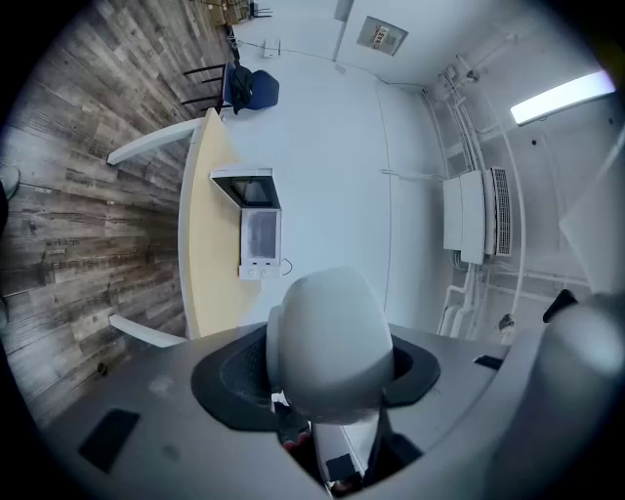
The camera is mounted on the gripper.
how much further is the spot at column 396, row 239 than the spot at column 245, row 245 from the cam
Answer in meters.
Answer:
About 0.73 m
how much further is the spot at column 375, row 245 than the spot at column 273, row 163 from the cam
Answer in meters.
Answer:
About 0.20 m
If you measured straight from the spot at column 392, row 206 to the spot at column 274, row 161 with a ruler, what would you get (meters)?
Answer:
About 1.30 m
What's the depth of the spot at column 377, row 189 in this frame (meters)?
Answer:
About 1.43 m
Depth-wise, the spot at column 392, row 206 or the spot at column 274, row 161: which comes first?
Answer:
The spot at column 274, row 161
